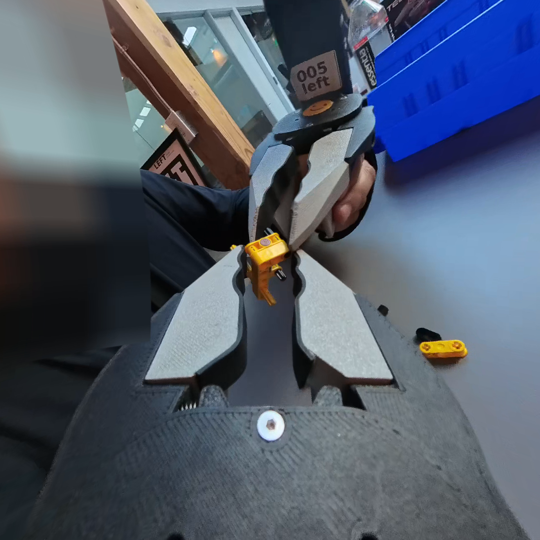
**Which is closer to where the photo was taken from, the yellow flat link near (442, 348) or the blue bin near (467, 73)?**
The yellow flat link.

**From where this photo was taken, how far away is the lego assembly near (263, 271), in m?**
0.128m.

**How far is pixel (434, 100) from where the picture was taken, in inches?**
10.2in.

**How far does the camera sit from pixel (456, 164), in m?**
0.250m.

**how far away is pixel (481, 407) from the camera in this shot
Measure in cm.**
12.1cm.

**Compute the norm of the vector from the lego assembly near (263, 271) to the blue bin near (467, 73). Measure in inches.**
12.3in.

